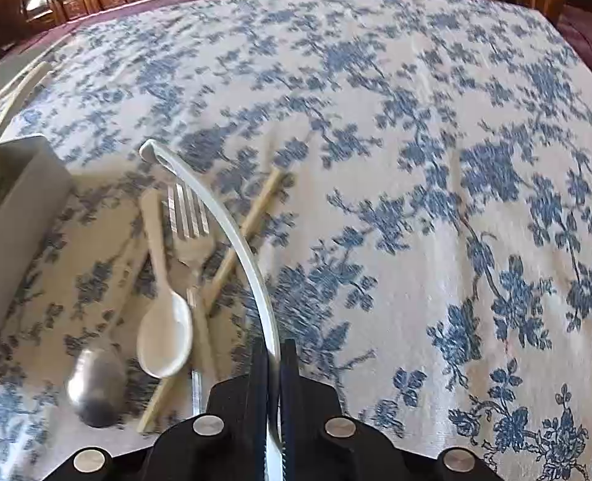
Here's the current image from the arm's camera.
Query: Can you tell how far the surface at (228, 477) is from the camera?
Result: Approx. 2.6 inches
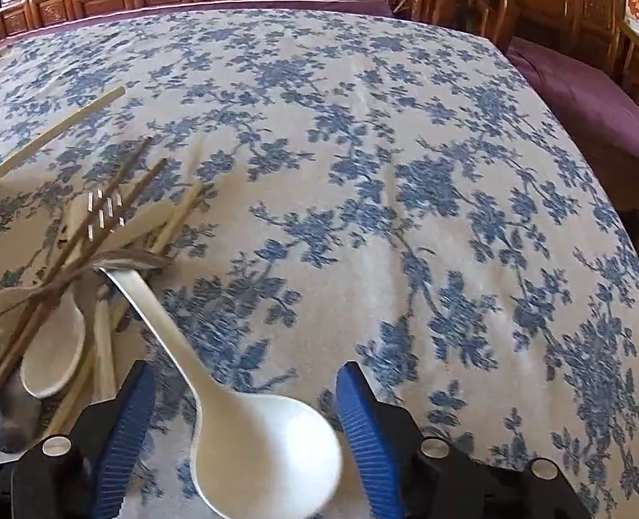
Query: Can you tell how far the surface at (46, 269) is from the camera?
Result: Approx. 7.9 inches
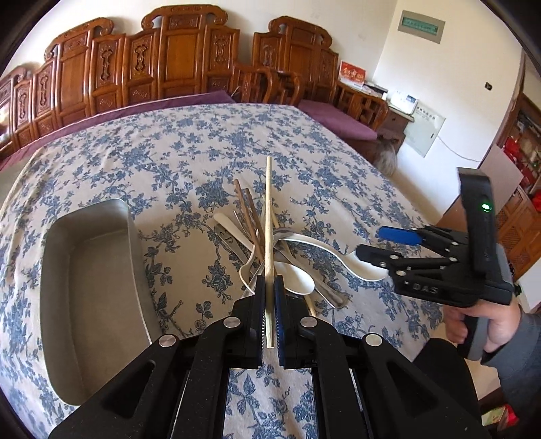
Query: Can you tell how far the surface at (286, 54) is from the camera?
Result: Approx. 43.6 inches
